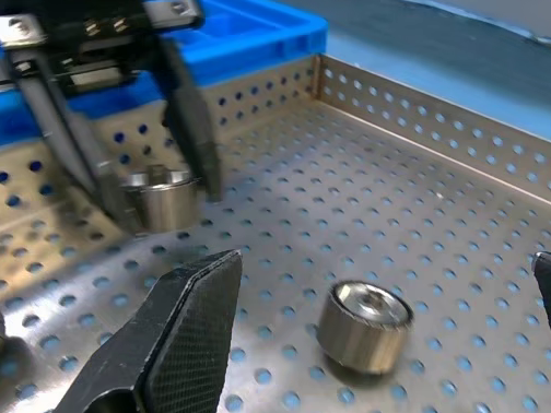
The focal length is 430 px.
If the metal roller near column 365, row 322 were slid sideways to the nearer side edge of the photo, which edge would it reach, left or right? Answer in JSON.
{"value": "right"}
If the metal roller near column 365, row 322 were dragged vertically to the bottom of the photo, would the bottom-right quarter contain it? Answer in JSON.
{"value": "yes"}
